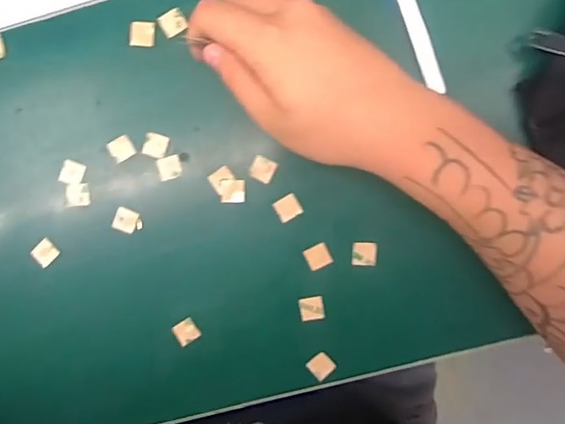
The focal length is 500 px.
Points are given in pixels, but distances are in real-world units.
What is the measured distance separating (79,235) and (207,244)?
0.091m

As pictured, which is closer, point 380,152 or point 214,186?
point 380,152

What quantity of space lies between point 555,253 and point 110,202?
0.276m

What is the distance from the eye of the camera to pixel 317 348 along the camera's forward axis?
1.174 feet

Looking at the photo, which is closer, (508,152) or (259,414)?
(508,152)

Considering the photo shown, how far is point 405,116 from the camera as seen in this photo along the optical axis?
25.6 centimetres

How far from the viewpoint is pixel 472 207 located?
26.5 cm

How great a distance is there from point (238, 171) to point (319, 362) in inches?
5.76

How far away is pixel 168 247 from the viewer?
35.1cm

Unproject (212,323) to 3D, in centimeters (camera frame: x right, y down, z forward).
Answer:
(-5.1, 8.0, 36.1)

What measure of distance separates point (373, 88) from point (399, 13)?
96 mm

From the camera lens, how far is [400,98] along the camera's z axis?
0.255 metres

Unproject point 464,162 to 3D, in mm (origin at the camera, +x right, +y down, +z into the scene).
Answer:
(94, -26, 260)

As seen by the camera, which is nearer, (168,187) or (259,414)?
(168,187)

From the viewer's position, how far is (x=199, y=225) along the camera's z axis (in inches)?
13.68

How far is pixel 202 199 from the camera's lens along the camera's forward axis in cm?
34.2

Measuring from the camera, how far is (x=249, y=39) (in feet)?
0.820

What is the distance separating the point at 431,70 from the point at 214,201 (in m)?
0.169

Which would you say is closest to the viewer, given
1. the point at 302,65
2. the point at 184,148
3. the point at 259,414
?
the point at 302,65

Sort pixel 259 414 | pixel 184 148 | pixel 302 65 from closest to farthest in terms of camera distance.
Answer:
pixel 302 65, pixel 184 148, pixel 259 414

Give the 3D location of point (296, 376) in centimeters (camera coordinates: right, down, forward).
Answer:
(1.0, 11.7, 36.2)

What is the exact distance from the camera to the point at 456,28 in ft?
1.252

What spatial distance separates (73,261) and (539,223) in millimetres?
298
